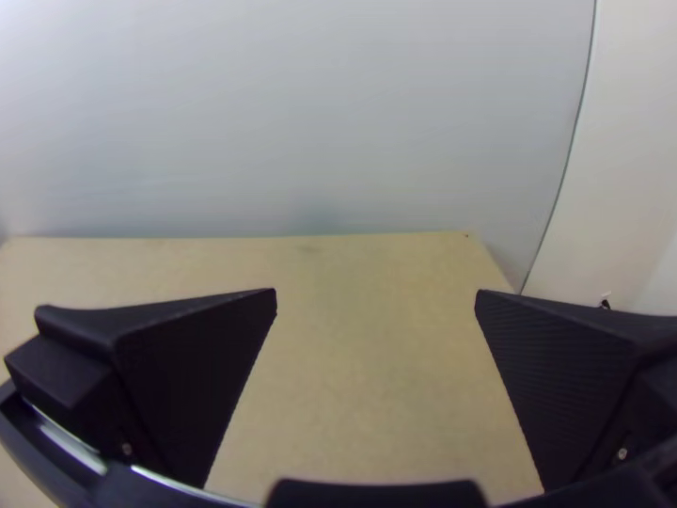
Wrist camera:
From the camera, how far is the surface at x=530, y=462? 243 mm.
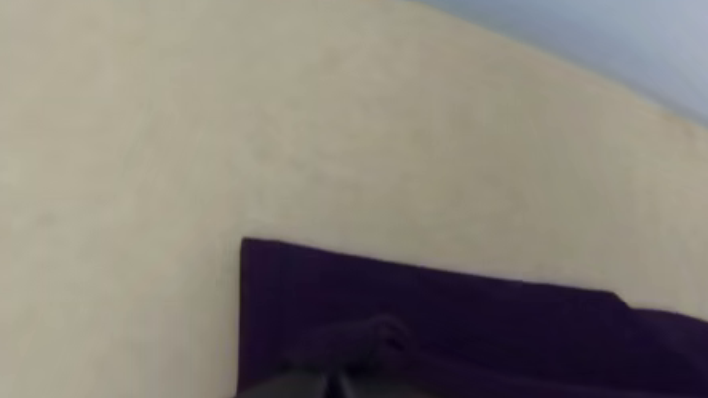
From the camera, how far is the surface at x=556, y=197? 318 mm.
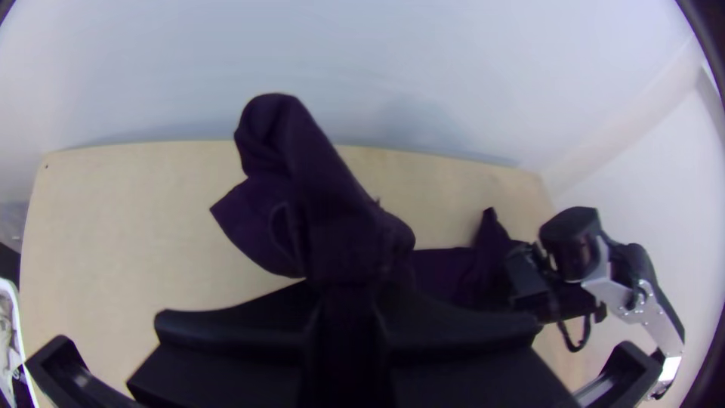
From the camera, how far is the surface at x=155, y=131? 295 mm.
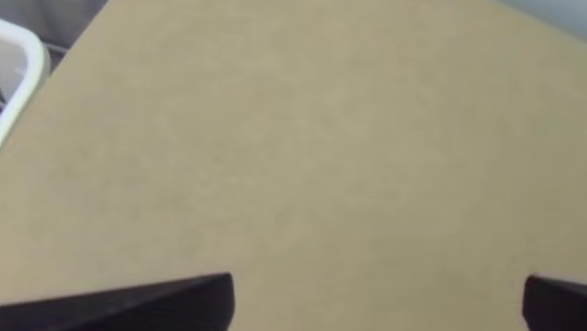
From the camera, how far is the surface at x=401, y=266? 317 mm.
